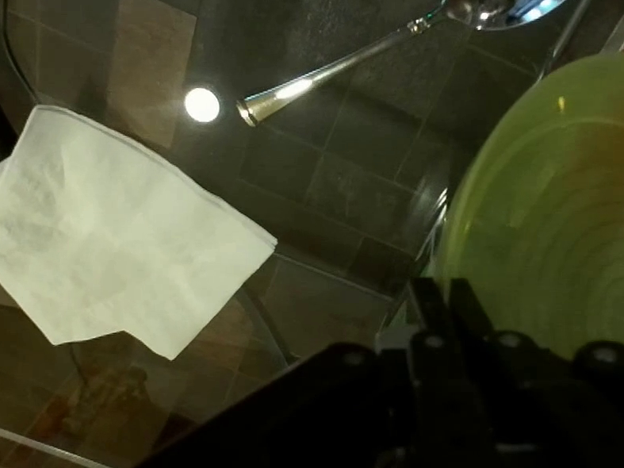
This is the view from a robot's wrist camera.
**Which is nearer to the camera, would you say: the spot at pixel x=461, y=390 or the spot at pixel x=124, y=196?**
The spot at pixel x=461, y=390

**Which is nearer to the camera, would you say: the spot at pixel x=408, y=143 or the spot at pixel x=451, y=362?**
The spot at pixel x=451, y=362

**Distance from the spot at pixel x=461, y=390 to the spot at pixel x=300, y=151?**
0.280 m

**Would the spot at pixel x=189, y=131 be more than 0.2 m from the camera in this shot?**
Yes

**the depth at the spot at pixel x=300, y=151?**
0.366 m

**Find the depth of the spot at pixel x=110, y=101.**
0.377 m

**What's the spatial distance between the spot at pixel x=451, y=362 and the spot at pixel x=110, y=101?**
0.323 m

